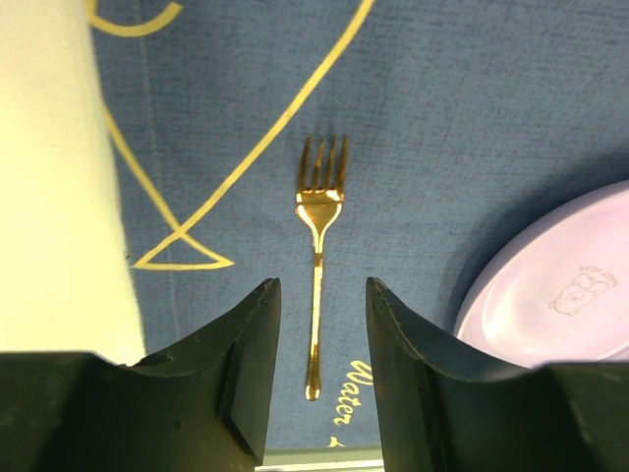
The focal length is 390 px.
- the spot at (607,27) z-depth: 16.0 centimetres
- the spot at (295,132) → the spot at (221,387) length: 12.8 centimetres
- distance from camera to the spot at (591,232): 22.1 centimetres
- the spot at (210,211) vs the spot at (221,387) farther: the spot at (210,211)
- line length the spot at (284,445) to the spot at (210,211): 23.4 centimetres
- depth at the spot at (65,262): 19.8 centimetres
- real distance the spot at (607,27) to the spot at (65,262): 27.6 centimetres
